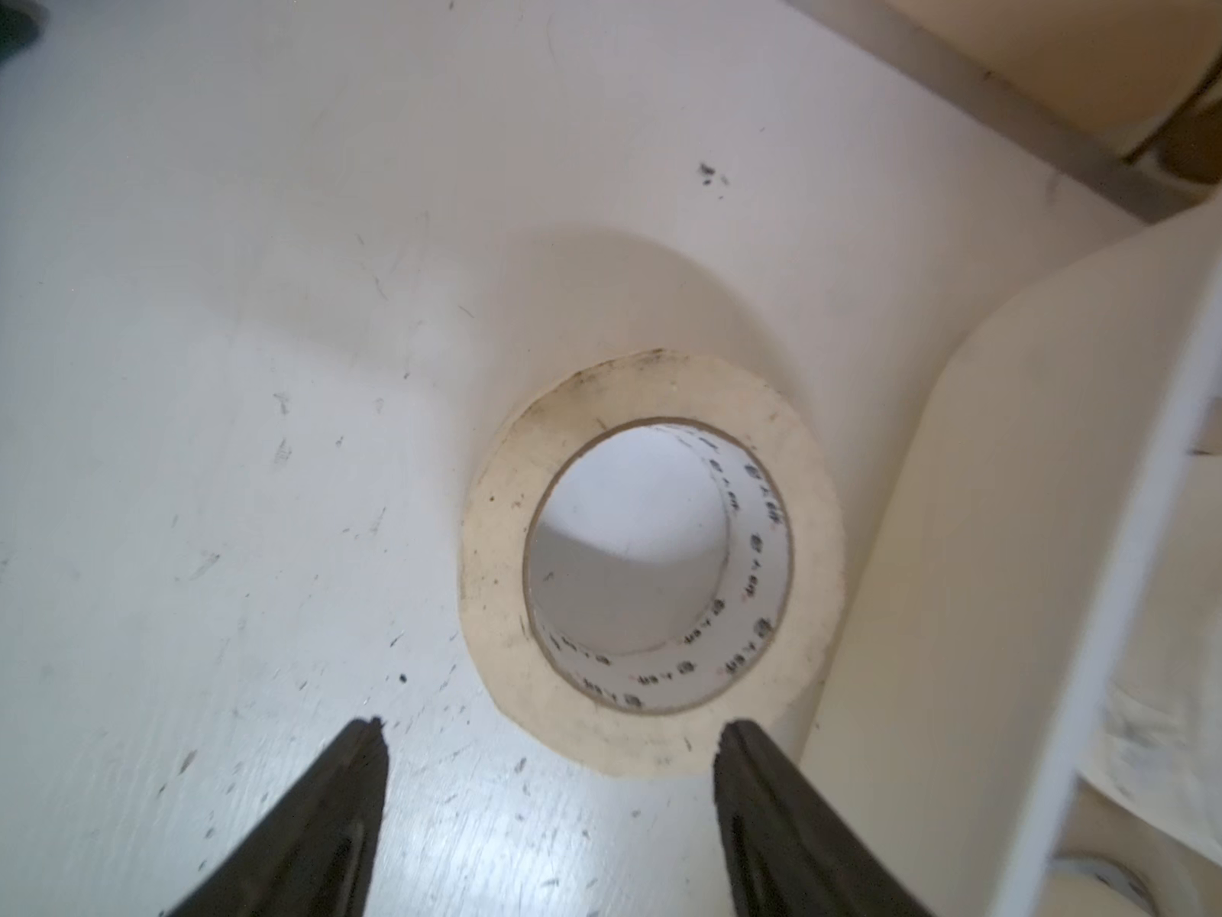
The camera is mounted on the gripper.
What's the actual width across the tape roll at (x=634, y=711)? Answer in cm. Answer in JSON.
Answer:
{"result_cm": 11.3}
